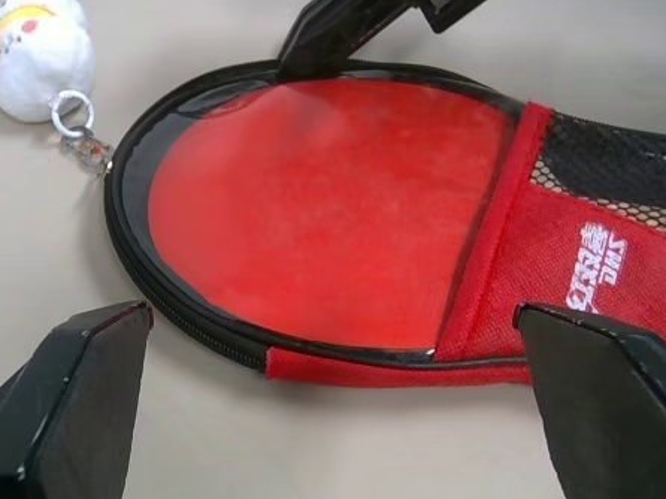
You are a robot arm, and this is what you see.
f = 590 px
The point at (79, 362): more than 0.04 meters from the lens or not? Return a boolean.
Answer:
True
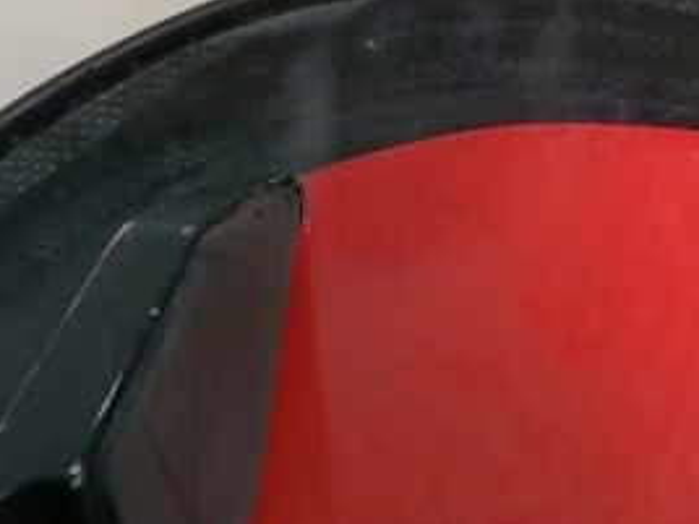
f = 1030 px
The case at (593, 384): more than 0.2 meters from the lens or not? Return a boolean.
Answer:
False
